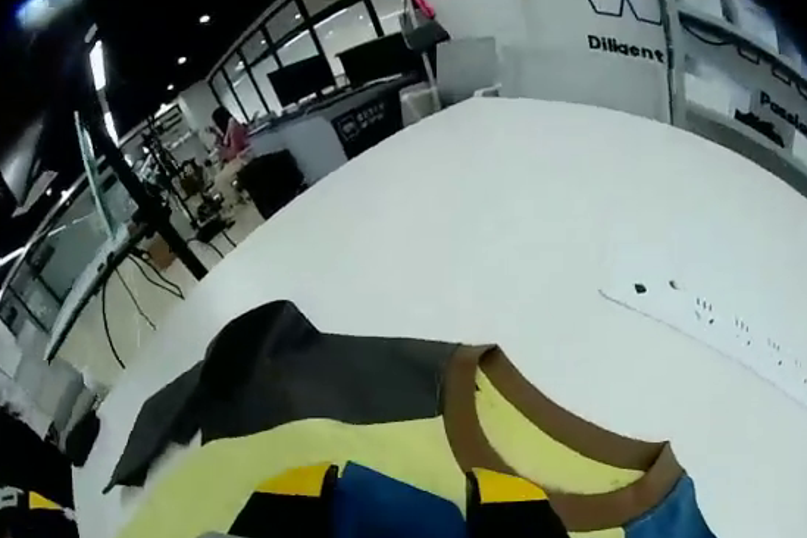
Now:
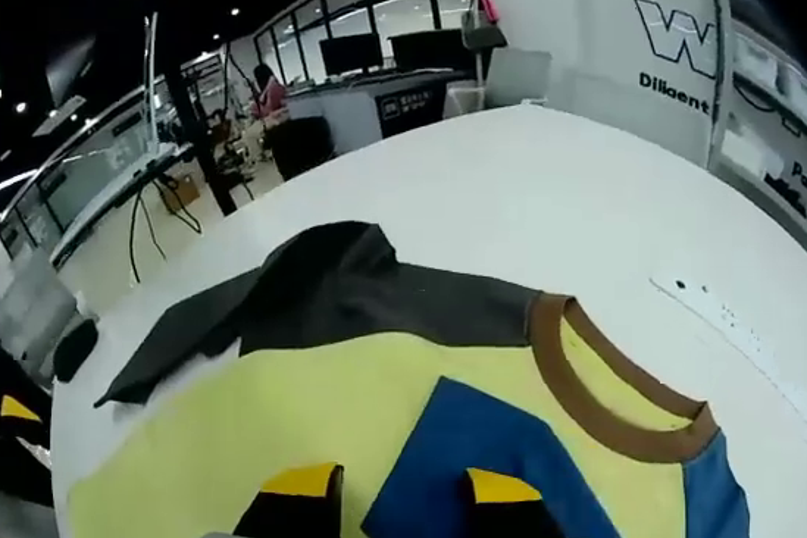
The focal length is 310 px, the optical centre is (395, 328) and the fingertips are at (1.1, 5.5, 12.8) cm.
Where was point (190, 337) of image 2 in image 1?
[163, 429]
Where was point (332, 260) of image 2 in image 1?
[256, 348]
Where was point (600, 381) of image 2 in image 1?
[521, 445]
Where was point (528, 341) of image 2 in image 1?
[439, 410]
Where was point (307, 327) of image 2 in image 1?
[245, 415]
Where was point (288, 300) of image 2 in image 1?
[229, 390]
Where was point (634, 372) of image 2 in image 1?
[566, 424]
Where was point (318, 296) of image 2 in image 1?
[250, 383]
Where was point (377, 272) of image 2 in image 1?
[302, 348]
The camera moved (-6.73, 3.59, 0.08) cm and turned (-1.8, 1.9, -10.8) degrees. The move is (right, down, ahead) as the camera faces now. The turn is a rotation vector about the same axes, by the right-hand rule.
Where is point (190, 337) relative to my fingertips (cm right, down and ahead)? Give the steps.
Same point in image 1: (163, 429)
Lens distortion: too large to triangulate
Depth ≈ 20.0 cm
Right of the camera ≈ -15.7 cm
Down from the camera ≈ 0.7 cm
From the fingertips = (right, down, depth) - fingertips = (-15.7, 0.7, 20.0) - (1.1, 5.5, 12.8) = (-16.8, -4.8, 7.2) cm
Would closing now pinch that exact spot? no
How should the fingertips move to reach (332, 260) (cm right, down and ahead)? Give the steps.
Same point in image 1: (256, 348)
Lens distortion: too large to triangulate
Depth ≈ 21.6 cm
Right of the camera ≈ -4.5 cm
Down from the camera ≈ -4.9 cm
From the fingertips = (right, down, depth) - fingertips = (-4.5, -4.9, 21.6) - (1.1, 5.5, 12.8) = (-5.6, -10.4, 8.8) cm
Would closing now pinch that exact spot? no
